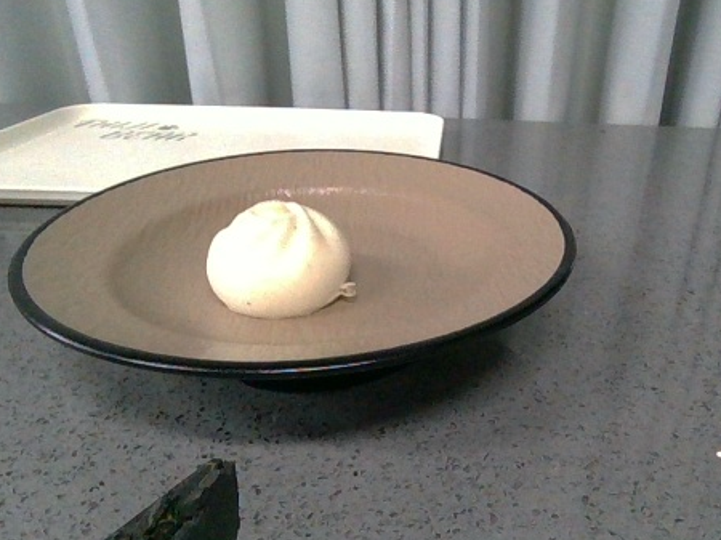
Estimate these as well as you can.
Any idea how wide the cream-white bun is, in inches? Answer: about 2.2 inches
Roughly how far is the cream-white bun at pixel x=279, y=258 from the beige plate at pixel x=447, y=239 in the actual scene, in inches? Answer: about 3.9 inches
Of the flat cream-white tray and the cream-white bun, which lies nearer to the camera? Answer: the cream-white bun
